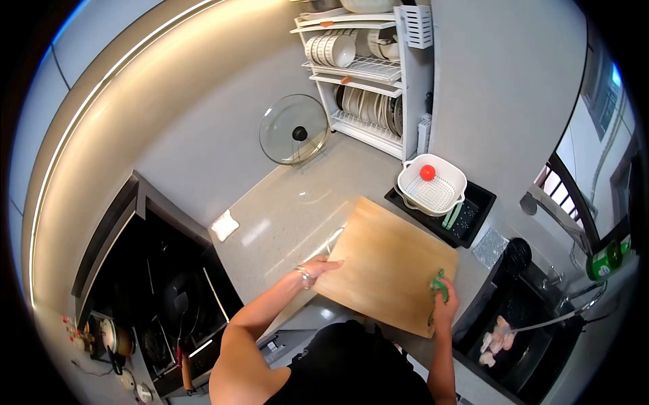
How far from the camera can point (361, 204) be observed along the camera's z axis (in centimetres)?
57.4

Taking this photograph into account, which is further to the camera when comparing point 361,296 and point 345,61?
point 345,61

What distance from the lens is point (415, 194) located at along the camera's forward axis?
725 millimetres

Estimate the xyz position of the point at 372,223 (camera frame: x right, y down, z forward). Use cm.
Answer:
(12.1, 5.6, 53.8)

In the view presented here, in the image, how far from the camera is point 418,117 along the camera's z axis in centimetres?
67.9

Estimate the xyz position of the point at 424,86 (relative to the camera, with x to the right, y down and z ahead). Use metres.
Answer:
(0.339, -0.402, 0.585)

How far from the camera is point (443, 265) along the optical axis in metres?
0.543

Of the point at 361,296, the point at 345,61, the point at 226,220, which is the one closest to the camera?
the point at 361,296

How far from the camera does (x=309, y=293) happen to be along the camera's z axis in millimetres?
625

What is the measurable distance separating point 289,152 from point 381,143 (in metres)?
0.453

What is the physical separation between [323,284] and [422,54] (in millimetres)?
718

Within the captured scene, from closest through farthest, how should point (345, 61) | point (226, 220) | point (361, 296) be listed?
1. point (361, 296)
2. point (345, 61)
3. point (226, 220)

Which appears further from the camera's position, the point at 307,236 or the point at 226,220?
the point at 226,220

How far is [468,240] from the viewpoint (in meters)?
0.531

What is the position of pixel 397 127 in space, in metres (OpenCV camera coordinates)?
(0.272, -0.289, 0.731)

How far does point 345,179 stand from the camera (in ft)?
2.825

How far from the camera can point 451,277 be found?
53.8 cm

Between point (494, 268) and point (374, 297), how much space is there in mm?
457

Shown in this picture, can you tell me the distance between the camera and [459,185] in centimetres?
67.1

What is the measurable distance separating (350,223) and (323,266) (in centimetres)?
13.4

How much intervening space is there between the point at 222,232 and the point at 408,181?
803 mm

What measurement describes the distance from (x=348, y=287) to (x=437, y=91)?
61.2 cm
